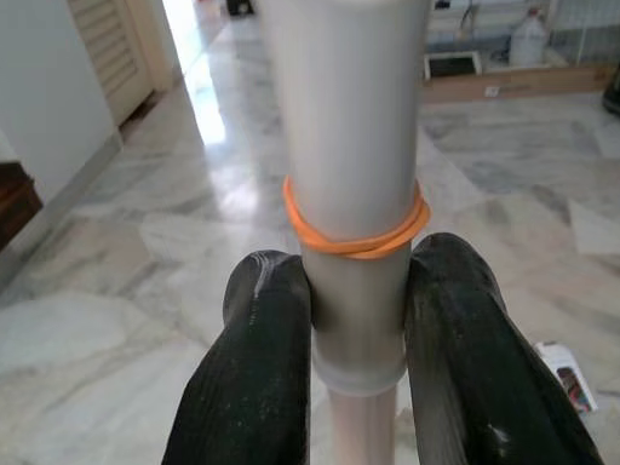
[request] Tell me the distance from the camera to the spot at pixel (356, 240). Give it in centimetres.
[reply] Depth: 7.6 cm.
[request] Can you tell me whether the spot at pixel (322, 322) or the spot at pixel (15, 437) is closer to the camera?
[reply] The spot at pixel (322, 322), by the look of it.
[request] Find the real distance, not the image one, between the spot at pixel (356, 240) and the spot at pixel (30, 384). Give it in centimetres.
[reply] About 124.1 cm, straight-line.
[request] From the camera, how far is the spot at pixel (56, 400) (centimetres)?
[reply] Its depth is about 104.6 cm.
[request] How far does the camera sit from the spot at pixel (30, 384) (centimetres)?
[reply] Maybe 109.5 cm.
